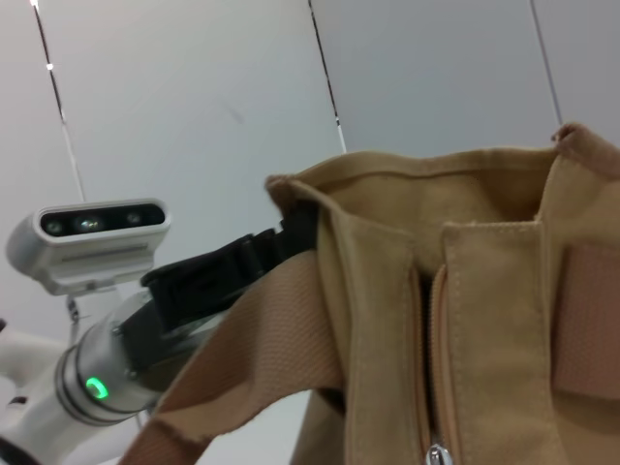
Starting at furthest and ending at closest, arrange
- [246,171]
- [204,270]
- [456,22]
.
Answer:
1. [246,171]
2. [456,22]
3. [204,270]

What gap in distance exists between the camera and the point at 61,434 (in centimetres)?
36.5

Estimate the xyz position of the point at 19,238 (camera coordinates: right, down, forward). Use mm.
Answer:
(-170, 3, 340)

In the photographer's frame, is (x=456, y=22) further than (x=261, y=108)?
No

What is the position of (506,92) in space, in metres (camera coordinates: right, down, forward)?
(0.220, -0.164, 0.684)

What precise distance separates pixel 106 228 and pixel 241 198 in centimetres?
59.0

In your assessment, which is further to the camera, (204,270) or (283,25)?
(283,25)

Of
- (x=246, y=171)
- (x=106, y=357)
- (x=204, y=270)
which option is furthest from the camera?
(x=246, y=171)

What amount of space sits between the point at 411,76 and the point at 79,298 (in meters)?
0.593

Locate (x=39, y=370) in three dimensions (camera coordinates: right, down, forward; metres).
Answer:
(-0.195, 0.096, 0.417)

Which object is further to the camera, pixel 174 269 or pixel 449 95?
pixel 449 95

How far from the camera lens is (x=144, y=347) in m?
0.282

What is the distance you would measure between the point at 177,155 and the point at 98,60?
17.3 centimetres

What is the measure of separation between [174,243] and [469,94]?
47.2 cm

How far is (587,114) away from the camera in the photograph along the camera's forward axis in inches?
23.76

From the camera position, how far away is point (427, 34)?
77.5 centimetres

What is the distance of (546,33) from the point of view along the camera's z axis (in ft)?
2.056

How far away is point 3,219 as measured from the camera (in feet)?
2.594

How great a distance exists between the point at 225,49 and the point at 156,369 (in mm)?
754

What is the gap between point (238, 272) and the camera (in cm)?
22.8

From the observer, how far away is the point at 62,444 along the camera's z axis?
37.3 cm

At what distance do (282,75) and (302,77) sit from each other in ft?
0.121

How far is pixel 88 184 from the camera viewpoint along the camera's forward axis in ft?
2.766
